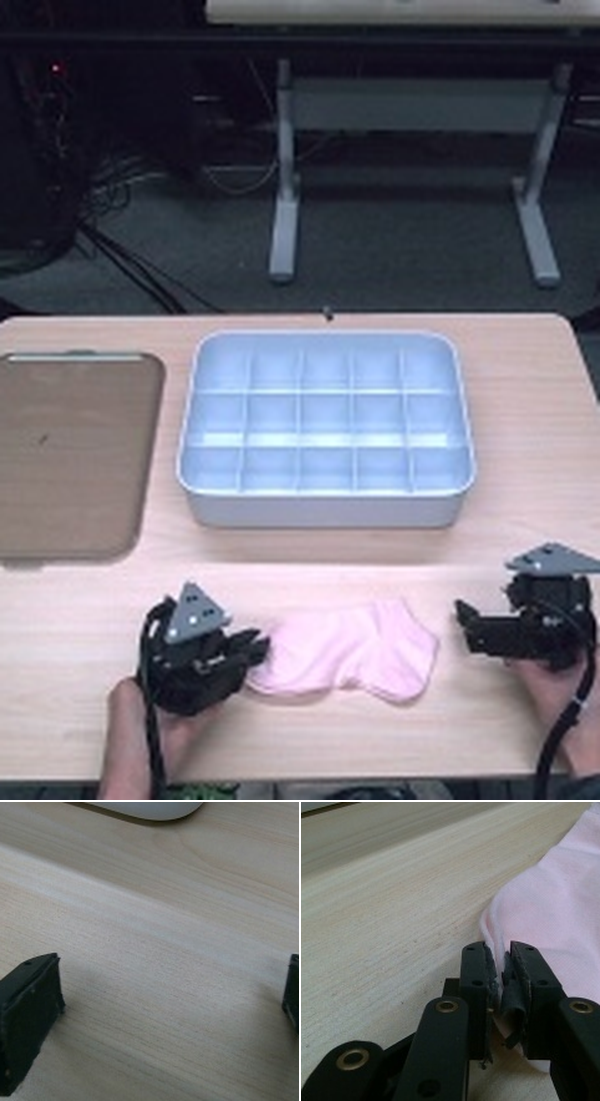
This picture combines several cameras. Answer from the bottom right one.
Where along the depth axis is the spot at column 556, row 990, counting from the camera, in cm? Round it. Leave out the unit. 7
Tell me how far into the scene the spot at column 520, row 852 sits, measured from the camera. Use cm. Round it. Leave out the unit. 16
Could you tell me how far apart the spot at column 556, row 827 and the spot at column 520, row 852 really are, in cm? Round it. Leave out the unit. 4
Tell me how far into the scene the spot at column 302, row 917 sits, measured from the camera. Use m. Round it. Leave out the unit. 0.12
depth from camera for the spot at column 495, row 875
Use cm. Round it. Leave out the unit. 15
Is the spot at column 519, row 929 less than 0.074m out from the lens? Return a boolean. False
